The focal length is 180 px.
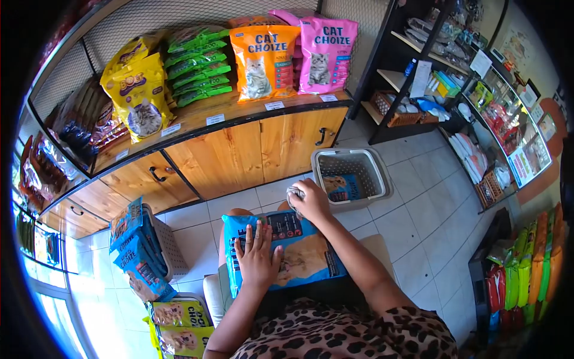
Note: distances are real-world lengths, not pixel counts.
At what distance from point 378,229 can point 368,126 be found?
776 mm

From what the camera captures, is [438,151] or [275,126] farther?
[438,151]

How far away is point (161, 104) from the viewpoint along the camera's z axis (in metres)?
0.426

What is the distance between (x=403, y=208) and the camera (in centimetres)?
106.8

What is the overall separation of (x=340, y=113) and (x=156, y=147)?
0.701 m

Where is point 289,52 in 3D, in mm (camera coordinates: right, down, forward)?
(-16, -395, 468)

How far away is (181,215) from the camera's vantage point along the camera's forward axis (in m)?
0.926

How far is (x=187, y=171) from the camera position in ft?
2.179

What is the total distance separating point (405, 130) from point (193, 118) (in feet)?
4.755

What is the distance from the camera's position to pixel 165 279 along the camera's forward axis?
53.0cm

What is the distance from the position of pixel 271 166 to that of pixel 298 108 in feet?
1.222

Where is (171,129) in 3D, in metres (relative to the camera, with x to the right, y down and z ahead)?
(-0.407, -0.168, 0.489)

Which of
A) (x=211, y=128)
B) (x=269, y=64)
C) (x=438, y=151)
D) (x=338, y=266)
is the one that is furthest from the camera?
(x=438, y=151)

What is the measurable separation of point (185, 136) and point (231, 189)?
1.689 ft

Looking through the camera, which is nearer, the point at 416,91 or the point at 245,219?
the point at 245,219

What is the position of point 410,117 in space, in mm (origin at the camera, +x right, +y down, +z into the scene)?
(850, -458, 1095)

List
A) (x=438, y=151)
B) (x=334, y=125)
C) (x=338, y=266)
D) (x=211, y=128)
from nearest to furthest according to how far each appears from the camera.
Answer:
(x=338, y=266), (x=211, y=128), (x=334, y=125), (x=438, y=151)

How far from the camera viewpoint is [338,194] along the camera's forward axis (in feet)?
3.109

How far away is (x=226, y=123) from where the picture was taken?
1.718ft

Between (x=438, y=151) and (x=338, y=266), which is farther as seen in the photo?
(x=438, y=151)

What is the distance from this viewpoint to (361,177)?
1.079 metres

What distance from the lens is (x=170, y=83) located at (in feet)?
1.482

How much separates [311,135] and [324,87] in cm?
23.3
